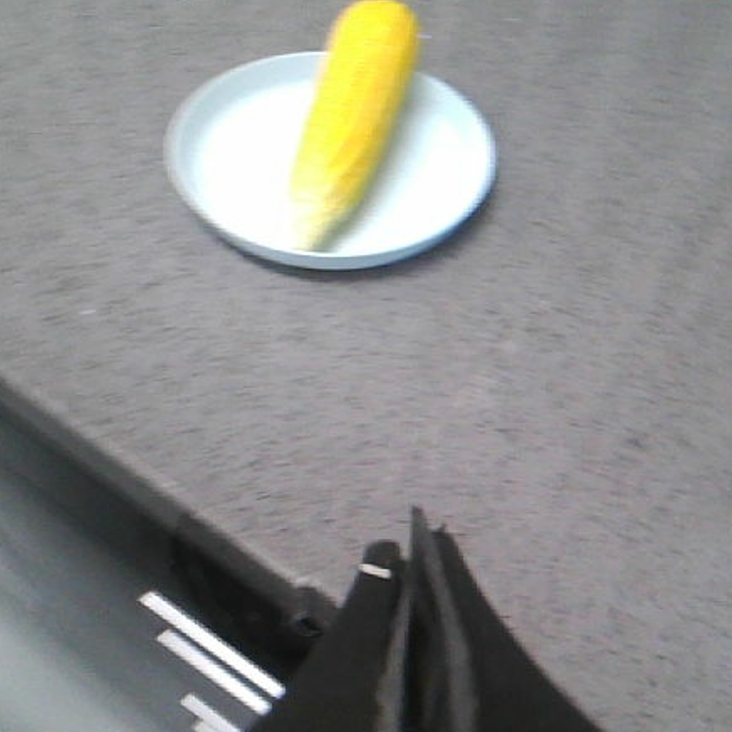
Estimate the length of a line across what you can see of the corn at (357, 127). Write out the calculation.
Physical size ≈ 4.5 cm
Edge pixels: (309, 113), (388, 137)
Size in the image = √((388 − 309)² + (137 − 113)²) = 83 px
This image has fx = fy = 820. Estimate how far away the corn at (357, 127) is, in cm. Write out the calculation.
Distance from the camera = focal length × physical size / size in the image = 820 × 4.5 / 83 = 44.5 cm
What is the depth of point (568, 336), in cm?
43.1
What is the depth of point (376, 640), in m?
0.085
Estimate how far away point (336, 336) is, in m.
0.418
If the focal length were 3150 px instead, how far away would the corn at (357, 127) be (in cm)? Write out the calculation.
Distance from the camera = focal length × physical size / size in the image = 3150 × 4.5 / 83 = 170.8 cm
